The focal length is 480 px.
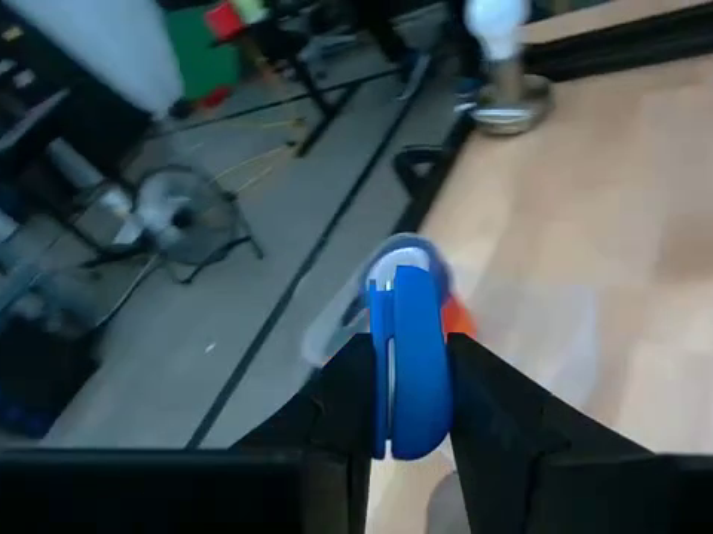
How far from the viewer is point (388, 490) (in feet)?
1.197

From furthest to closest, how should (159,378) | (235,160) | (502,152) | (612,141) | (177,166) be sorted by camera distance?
(235,160), (177,166), (159,378), (502,152), (612,141)

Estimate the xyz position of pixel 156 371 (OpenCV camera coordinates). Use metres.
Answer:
(-0.914, 0.479, 2.196)

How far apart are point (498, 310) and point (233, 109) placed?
13.849 ft

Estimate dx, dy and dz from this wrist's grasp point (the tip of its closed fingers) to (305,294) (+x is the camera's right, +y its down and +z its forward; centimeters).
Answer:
(-22.5, 9.5, 190.6)

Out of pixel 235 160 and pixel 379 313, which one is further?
pixel 235 160

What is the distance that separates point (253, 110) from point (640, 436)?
13.294 feet

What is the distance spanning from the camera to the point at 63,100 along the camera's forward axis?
280.9cm

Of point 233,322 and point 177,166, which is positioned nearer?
point 233,322

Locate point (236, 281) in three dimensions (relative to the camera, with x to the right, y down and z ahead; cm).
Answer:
(-58.3, 6.9, 235.4)

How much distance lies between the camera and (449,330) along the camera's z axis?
0.329 metres

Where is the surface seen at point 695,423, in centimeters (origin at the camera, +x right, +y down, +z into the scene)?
(21.0, 9.7, 29.1)

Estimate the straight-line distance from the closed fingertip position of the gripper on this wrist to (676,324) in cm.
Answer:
31.4

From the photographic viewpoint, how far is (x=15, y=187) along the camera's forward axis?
8.983ft

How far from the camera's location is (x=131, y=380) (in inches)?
88.47

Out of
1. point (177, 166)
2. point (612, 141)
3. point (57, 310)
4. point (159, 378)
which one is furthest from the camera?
point (57, 310)

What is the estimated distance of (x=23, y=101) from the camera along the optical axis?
2.789 m

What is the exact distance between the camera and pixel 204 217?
93.31 inches

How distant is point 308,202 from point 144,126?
8.163 ft

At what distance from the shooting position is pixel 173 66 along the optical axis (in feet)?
14.074

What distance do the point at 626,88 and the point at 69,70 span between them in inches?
132.46

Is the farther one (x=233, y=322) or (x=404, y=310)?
(x=233, y=322)

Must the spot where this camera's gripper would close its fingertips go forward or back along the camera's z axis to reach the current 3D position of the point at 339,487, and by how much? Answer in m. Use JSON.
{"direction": "back", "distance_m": 0.064}

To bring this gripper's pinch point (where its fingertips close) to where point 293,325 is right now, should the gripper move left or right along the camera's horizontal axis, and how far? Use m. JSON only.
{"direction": "left", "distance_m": 0.263}

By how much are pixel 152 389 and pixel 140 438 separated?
240 millimetres

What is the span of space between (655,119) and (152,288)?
274.5 centimetres

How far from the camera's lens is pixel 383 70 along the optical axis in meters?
3.150
